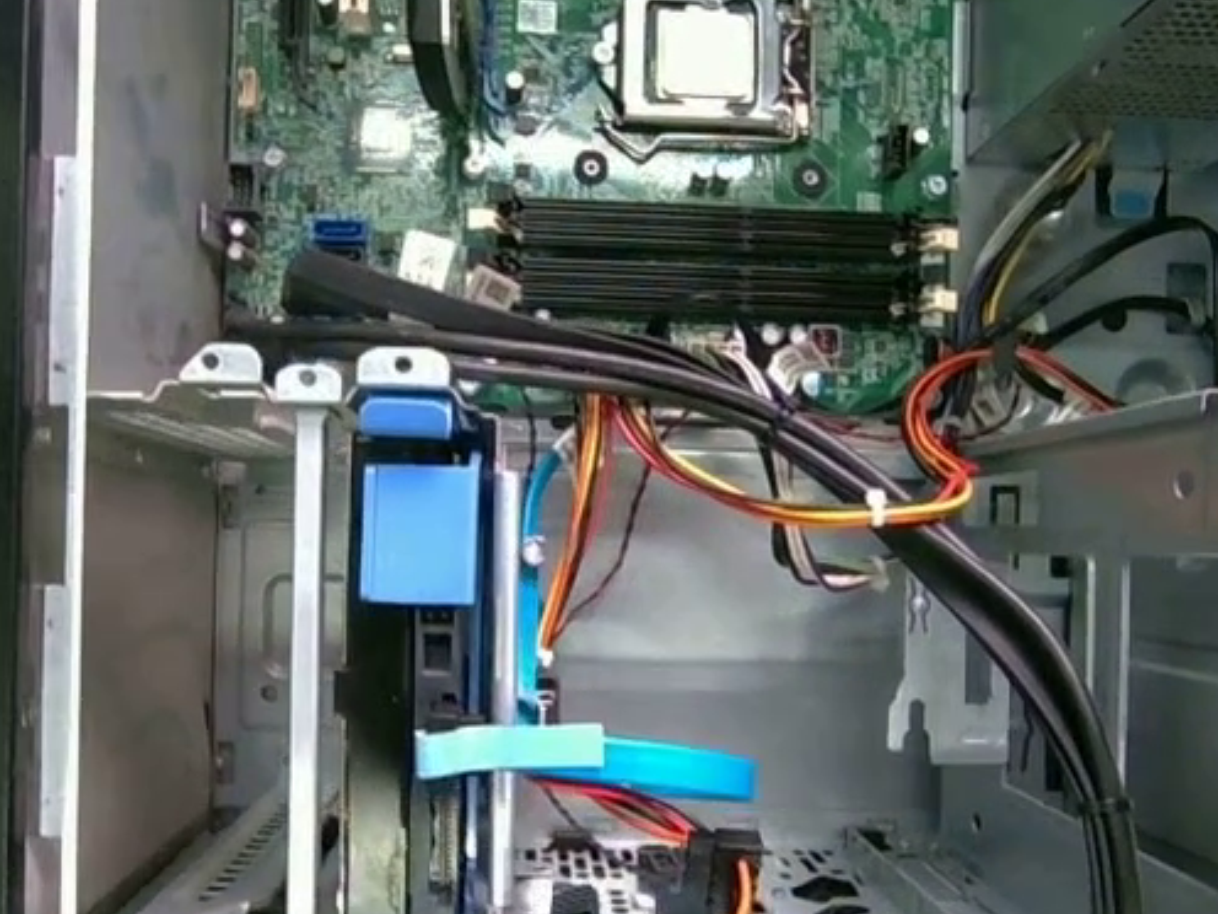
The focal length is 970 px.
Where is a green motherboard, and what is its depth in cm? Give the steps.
Location: (340, 138)
Edges: (232, 128), (946, 128)
Size in pixels = 946 - 232 = 714 px
Physical size: about 24.3 cm
Depth = focal length * physical size / size in pixels = 970 * 24.3 / 714 = 33.0 cm
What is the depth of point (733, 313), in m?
0.32
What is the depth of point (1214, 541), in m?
0.20
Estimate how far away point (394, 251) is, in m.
0.32
